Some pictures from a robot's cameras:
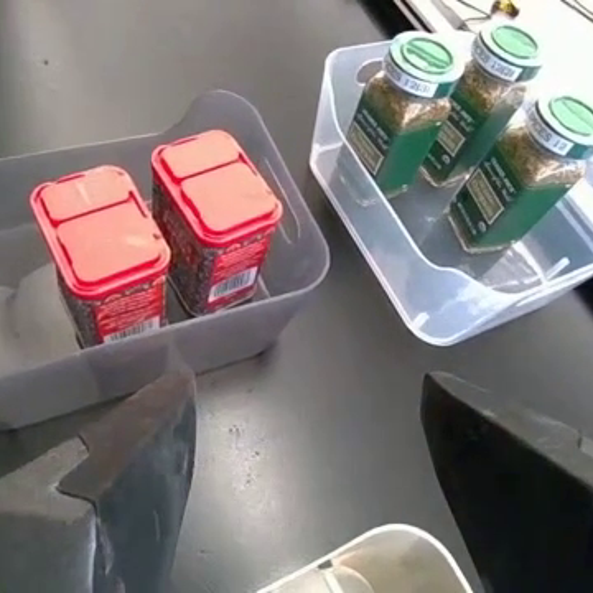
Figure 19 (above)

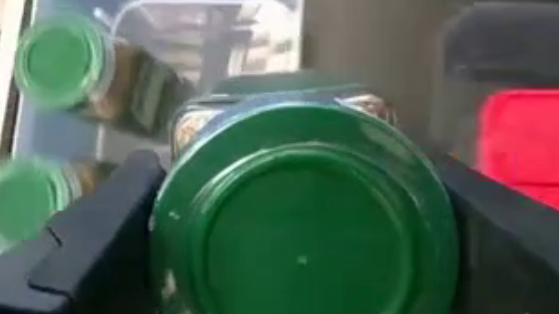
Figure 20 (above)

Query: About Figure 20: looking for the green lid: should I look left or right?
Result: left
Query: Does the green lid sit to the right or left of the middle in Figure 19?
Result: right
